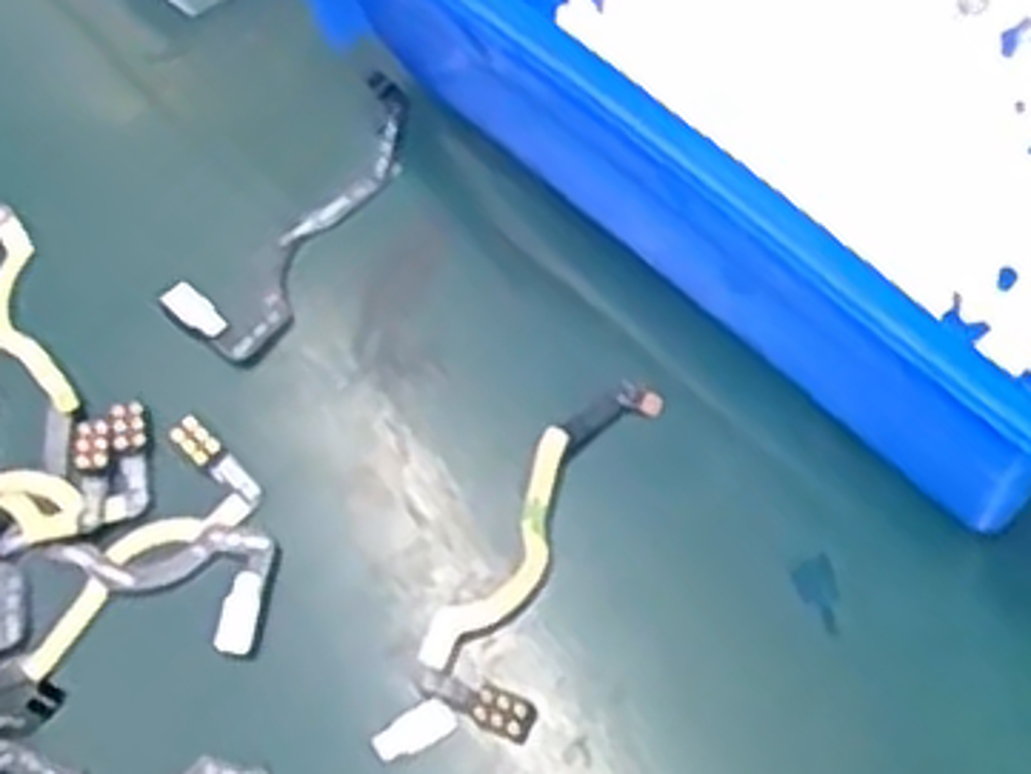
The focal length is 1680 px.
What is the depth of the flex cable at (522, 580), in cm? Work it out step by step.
Endpoints: (600, 395), (432, 748)
Real size ≈ 5.7 cm
Size in the image = √((600 − 432)² + (748 − 395)²) = 391 px
Depth = focal length × real size / size in the image = 1680 × 5.7 / 391 = 24.5 cm
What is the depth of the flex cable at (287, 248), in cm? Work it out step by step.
Endpoints: (409, 98), (185, 335)
Real size ≈ 5.3 cm
Size in the image = √((409 − 185)² + (335 − 98)²) = 326 px
Depth = focal length × real size / size in the image = 1680 × 5.3 / 326 = 27.3 cm
